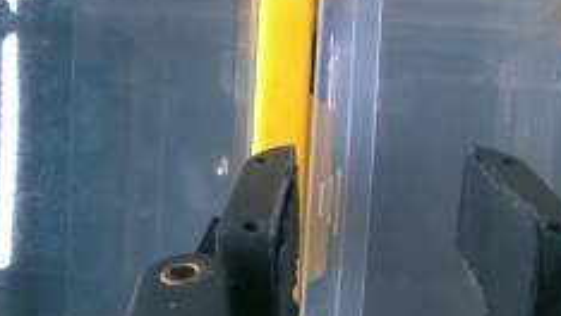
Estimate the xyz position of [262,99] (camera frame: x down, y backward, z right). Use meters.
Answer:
(-0.013, -0.118, -0.004)

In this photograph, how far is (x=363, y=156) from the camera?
0.11 metres

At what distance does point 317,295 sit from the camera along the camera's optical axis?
115 mm

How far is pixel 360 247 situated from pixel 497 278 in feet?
0.11

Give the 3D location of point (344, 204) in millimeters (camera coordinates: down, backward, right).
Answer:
(10, -109, 14)

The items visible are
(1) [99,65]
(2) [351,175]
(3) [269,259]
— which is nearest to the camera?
(3) [269,259]

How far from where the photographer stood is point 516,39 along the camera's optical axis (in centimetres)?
13.0

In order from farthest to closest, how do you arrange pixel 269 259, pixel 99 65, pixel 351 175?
pixel 99 65 > pixel 351 175 > pixel 269 259

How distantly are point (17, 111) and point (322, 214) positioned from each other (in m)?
0.09

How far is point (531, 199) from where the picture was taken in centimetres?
7.8

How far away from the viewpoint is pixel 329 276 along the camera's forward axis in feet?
0.37

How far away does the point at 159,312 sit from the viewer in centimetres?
6.3

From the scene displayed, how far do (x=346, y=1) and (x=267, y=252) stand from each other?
6.4 centimetres

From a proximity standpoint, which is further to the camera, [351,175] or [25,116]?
[25,116]

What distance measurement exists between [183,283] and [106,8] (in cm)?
9.1

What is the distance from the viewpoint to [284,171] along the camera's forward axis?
0.09 m

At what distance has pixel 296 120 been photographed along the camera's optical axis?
11.7 centimetres

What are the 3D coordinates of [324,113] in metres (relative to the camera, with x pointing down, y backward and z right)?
(-0.010, -0.115, 0.010)

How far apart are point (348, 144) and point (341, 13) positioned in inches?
1.13

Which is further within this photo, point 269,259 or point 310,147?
point 310,147

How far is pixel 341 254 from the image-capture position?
112mm
